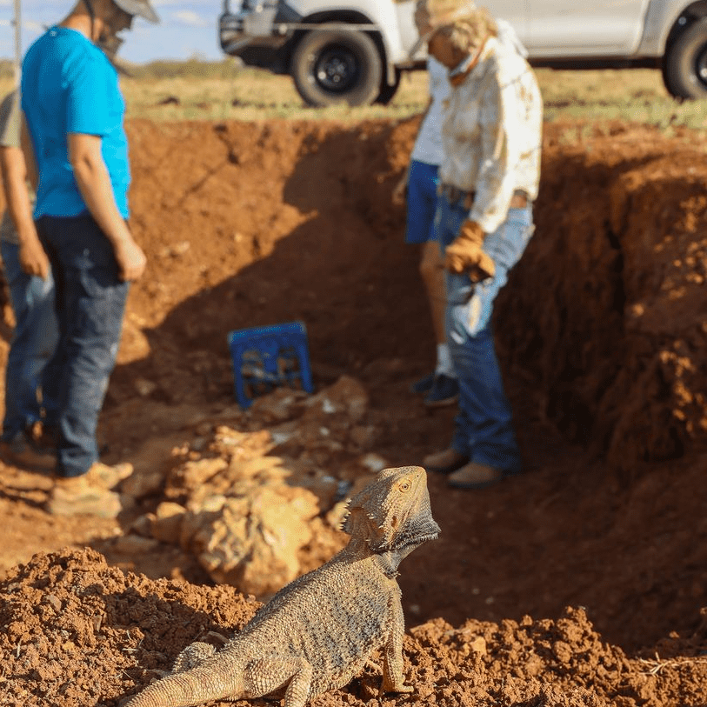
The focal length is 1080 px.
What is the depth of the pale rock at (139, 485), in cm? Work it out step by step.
Endpoints: (119, 484), (161, 485)
True span ≈ 24.8 cm
Span in the image = √((161 − 119)² + (485 − 484)²) = 42 px
Depth = focal length × true span / span in the image = 1080 × 24.8 / 42 = 637.7 cm
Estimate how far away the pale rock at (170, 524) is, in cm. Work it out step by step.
Endpoints: (172, 501), (162, 542)
True span ≈ 22.6 cm
Span in the image = √((172 − 162)² + (542 − 501)²) = 42 px
Depth = focal length × true span / span in the image = 1080 × 22.6 / 42 = 581.1 cm
